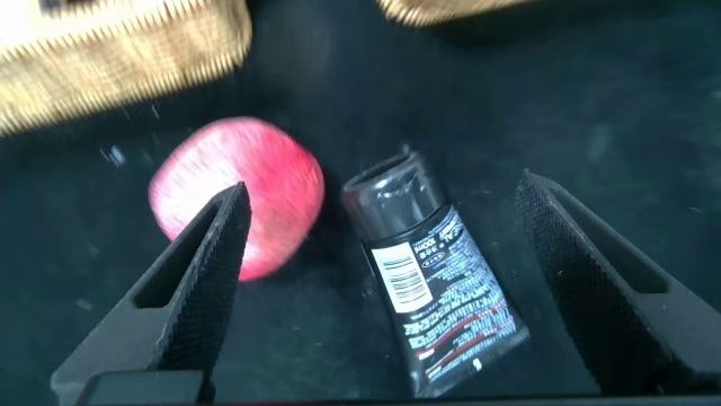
Q: Range to the red apple at (274, 194)? (in centimetres) Return JSON.
A: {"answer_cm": 14.8}
Q: depth from camera for the black tube at (434, 287)
(in centimetres) Return JSON.
A: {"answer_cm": 17.8}
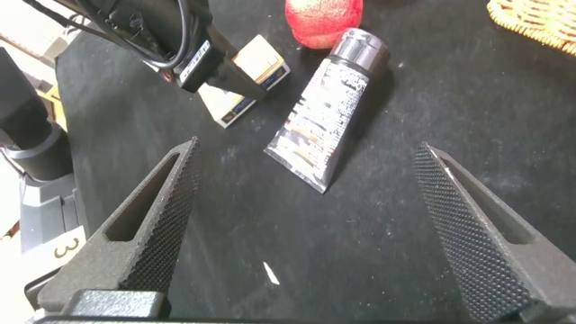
Q: Range to point (251, 239)? (in centimetres) Return JSON.
A: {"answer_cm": 26.0}
Q: depth from camera for point (454, 93)
(in centimetres) Return JSON.
A: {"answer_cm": 22.6}
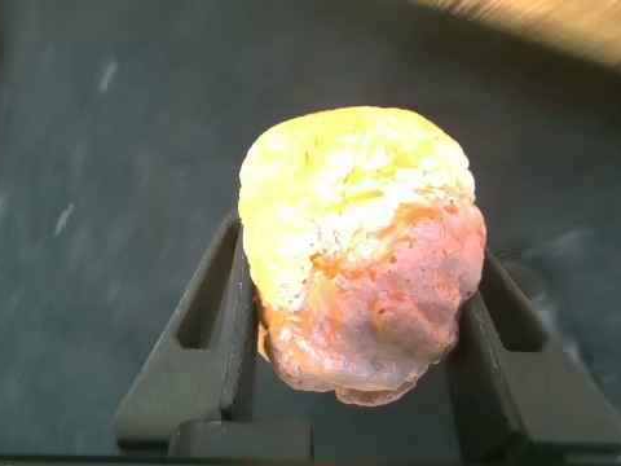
Q: Range to point (179, 334)? (in centimetres) Return JSON.
A: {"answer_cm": 8.0}
Q: depth from camera for the bun at (361, 233)
(in centimetres) Return JSON.
A: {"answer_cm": 7.5}
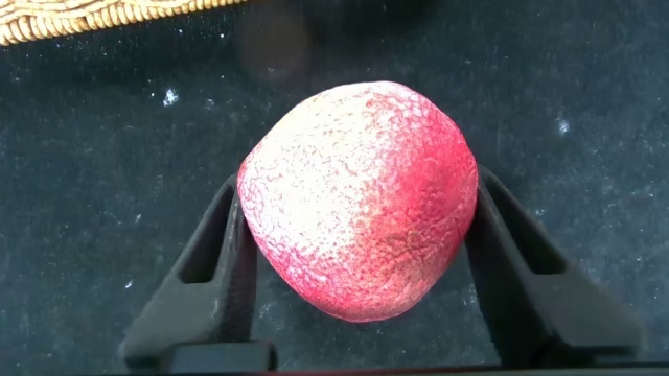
Q: Range to point (217, 156)? (in centimetres) Return JSON.
A: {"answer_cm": 13.4}
Q: depth from camera for the red-and-white round fruit at (355, 198)
(in centimetres) Return JSON.
A: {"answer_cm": 8.1}
